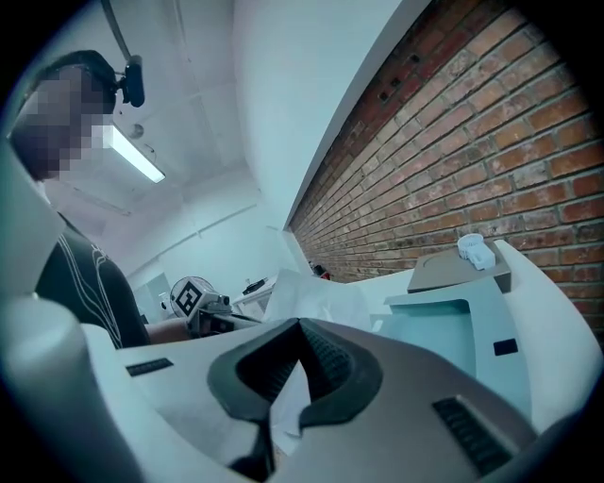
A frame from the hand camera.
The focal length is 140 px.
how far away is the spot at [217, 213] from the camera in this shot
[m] 2.283
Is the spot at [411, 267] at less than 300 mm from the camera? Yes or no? no
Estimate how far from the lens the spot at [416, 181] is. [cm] 43.9
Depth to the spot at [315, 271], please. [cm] 186.3
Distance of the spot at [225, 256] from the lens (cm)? 221.3
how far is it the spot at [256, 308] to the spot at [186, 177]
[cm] 264.1
